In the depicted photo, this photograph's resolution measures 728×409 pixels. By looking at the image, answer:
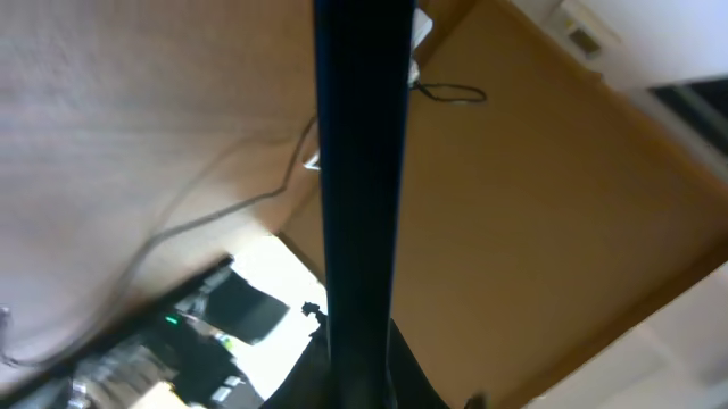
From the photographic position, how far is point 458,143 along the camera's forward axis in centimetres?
92.7

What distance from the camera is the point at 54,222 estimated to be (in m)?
0.225

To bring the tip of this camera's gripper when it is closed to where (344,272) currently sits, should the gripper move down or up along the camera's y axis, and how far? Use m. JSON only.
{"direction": "up", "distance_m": 0.023}

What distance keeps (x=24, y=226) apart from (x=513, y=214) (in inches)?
36.12

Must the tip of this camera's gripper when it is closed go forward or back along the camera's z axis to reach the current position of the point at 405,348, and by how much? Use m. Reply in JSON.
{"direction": "back", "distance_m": 0.017}

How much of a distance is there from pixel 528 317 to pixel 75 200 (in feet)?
3.279

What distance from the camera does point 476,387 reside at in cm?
102.6

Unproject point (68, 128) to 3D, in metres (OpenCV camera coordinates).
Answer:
(-0.148, -0.038, 0.183)

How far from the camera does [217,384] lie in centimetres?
51.5

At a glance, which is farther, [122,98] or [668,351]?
[668,351]

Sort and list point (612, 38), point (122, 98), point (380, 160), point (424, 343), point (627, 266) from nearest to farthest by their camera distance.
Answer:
point (380, 160) → point (122, 98) → point (612, 38) → point (627, 266) → point (424, 343)

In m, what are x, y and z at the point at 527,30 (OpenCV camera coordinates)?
(0.379, -0.409, 0.854)

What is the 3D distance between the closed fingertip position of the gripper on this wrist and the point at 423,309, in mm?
969

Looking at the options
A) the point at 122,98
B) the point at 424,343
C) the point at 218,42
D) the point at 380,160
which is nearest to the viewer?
the point at 380,160

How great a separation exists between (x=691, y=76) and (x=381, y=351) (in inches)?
30.23

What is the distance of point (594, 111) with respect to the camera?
2.811ft

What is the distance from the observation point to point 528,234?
92.9 cm

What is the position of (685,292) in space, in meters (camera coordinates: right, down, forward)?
(0.749, 0.204, 0.854)

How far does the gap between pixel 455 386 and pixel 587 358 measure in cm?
35.0

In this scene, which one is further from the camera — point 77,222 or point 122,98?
point 77,222

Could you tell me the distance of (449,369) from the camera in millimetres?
1031

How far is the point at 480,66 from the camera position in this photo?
889mm

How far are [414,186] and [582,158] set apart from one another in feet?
1.336

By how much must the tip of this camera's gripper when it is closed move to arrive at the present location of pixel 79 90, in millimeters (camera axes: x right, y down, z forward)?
(-133, -88, 76)

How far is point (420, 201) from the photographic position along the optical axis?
38.23 inches

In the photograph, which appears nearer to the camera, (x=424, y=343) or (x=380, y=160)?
(x=380, y=160)

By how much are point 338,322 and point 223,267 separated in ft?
2.366
